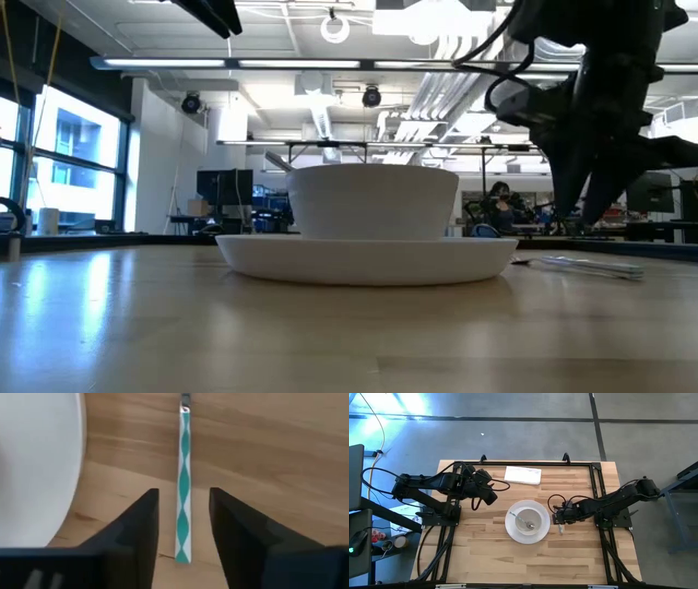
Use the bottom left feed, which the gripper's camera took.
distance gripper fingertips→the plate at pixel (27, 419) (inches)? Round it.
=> 6 inches
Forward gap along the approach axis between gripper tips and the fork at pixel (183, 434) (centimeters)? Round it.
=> 5 centimeters
